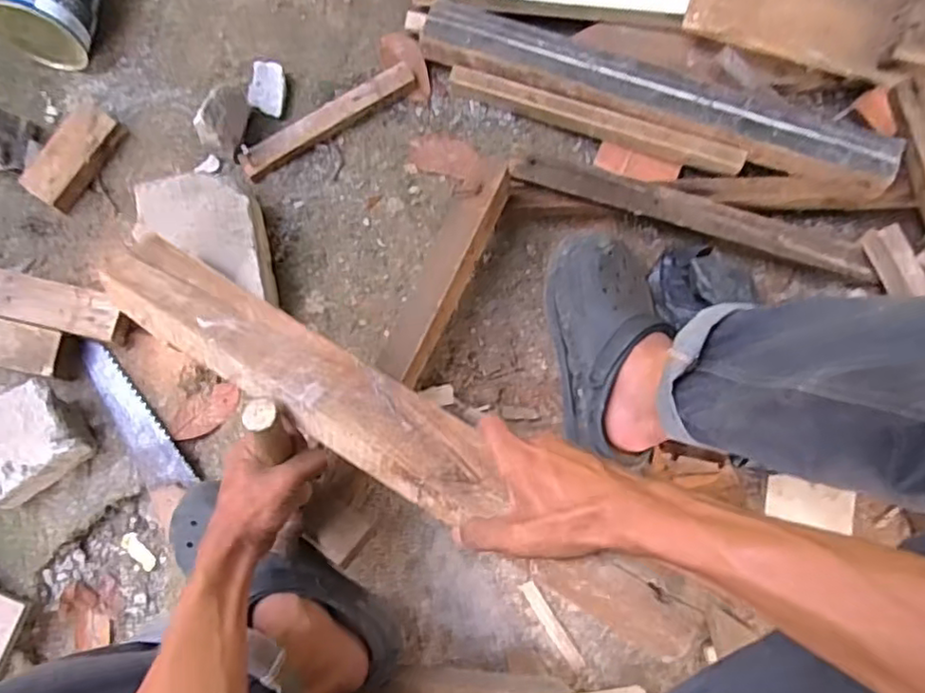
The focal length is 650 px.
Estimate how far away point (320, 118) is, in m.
0.79
